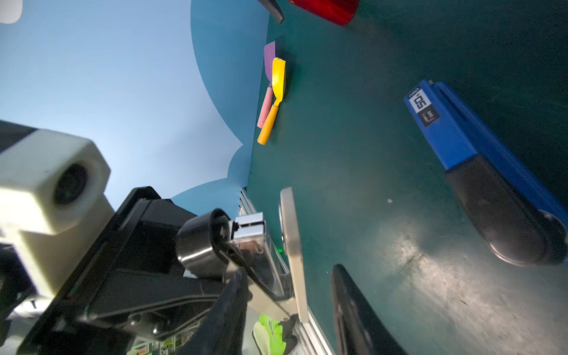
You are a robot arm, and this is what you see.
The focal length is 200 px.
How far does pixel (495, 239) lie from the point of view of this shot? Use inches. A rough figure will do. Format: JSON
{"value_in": 5}
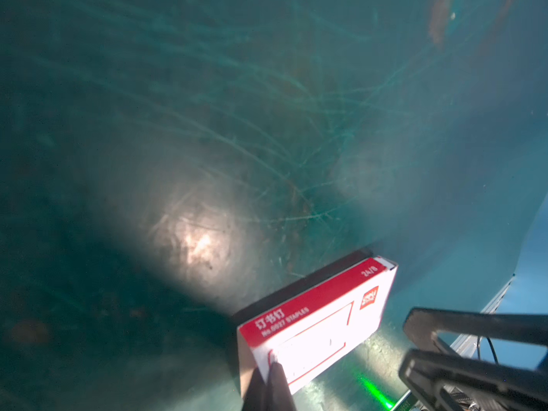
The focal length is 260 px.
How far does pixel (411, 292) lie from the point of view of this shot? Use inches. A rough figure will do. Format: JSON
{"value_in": 7}
